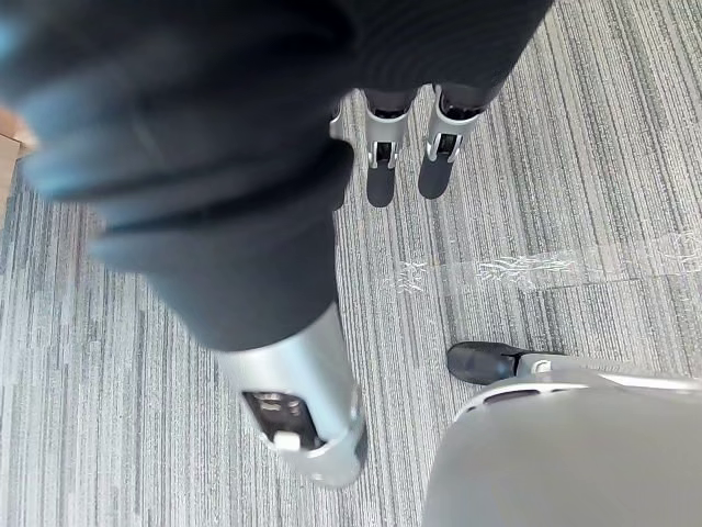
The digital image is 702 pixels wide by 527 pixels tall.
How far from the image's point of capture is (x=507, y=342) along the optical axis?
54.1 centimetres

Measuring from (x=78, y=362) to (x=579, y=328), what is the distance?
1095 millimetres

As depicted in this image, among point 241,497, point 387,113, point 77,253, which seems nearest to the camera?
point 387,113

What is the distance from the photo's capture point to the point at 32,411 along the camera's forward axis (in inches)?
34.89

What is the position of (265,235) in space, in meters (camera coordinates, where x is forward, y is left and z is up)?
(0.050, 0.011, 0.006)

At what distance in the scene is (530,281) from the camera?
1.777 feet

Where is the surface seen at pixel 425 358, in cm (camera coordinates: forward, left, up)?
(57.6, -14.8, -14.4)

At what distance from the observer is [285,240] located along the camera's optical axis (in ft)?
0.17

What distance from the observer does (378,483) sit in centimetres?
57.5

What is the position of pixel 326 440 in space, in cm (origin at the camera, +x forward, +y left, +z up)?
(10.2, 0.4, -5.1)

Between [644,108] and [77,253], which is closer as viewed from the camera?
[644,108]

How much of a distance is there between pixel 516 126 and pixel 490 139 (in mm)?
45

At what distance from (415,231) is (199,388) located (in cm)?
55.3

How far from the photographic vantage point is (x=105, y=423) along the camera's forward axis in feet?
2.58

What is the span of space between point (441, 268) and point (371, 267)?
12.7cm

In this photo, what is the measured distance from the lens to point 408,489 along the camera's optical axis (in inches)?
21.97

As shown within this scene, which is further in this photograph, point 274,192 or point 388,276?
point 388,276

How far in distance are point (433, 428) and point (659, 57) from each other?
70.9cm

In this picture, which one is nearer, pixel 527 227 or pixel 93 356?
pixel 527 227

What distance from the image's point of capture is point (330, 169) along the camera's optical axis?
0.175 ft

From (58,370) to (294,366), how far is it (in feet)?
3.62

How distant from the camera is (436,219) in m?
0.60

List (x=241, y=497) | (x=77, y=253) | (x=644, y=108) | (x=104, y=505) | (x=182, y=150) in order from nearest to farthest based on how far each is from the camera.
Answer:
1. (x=182, y=150)
2. (x=644, y=108)
3. (x=241, y=497)
4. (x=104, y=505)
5. (x=77, y=253)
